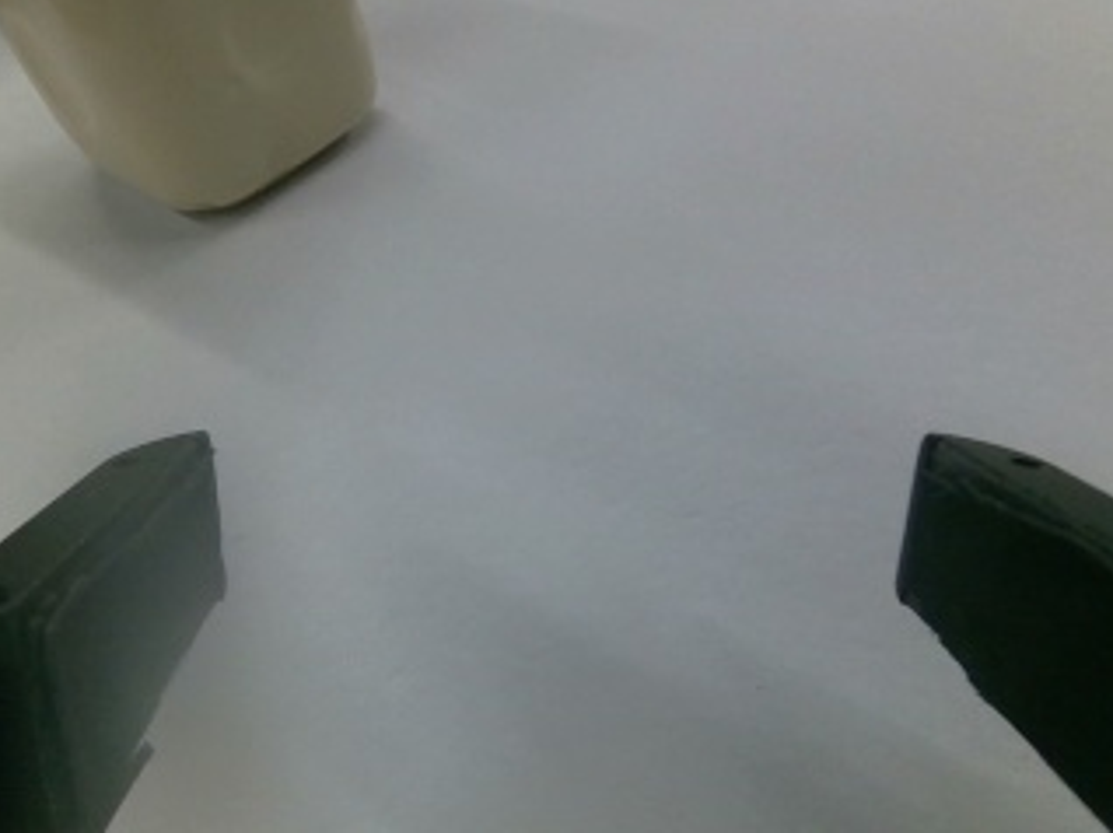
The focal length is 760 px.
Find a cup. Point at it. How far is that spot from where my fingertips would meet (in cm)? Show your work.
Where the fingertips would meet: at (549, 456), depth ≈ 11.2 cm
Cup: at (204, 89), depth ≈ 19.0 cm
Forward = object depth − fingertip depth = 19.0 − 11.2 = 7.8 cm
Right of the fingertips ≈ -8.0 cm
Down from the fingertips ≈ -8.7 cm
Total distance = √(forward² + right² + down²) = √(7.8² + (-8.0)² + (-8.7)²) = 14.2 cm
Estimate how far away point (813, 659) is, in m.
0.126
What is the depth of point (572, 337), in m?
0.176
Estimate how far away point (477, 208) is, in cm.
21.0
